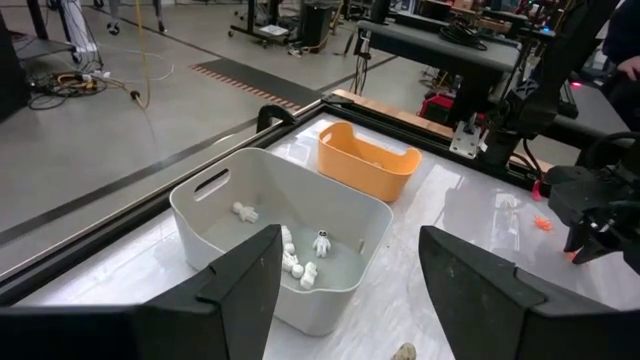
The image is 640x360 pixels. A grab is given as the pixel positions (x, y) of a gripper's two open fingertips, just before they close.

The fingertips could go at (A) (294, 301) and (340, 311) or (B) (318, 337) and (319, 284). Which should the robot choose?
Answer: B

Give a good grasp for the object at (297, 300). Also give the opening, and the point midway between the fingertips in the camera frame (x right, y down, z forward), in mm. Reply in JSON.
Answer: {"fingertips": [[277, 291], [359, 315]], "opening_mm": 71, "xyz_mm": [-4, 100, 268]}

